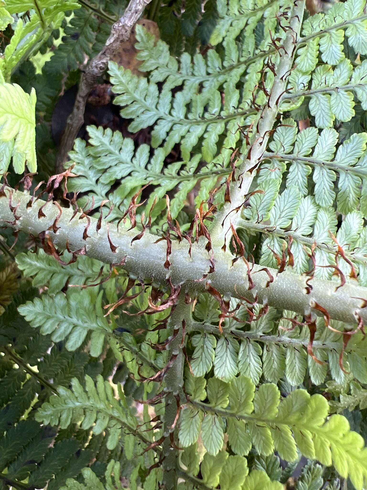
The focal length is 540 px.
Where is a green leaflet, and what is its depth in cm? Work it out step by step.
Pixel: (89, 409)
Opposite edges: (43, 403), (135, 419)
Apparent size = √((135 - 43)² + (419 - 403)²) = 93 px
Real size ≈ 3.6 cm
Distance = focal length × real size / apparent size = 540 × 3.6 / 93 = 20.9 cm
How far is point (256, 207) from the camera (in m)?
0.20
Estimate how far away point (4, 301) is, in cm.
23.8
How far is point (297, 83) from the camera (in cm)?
20.6
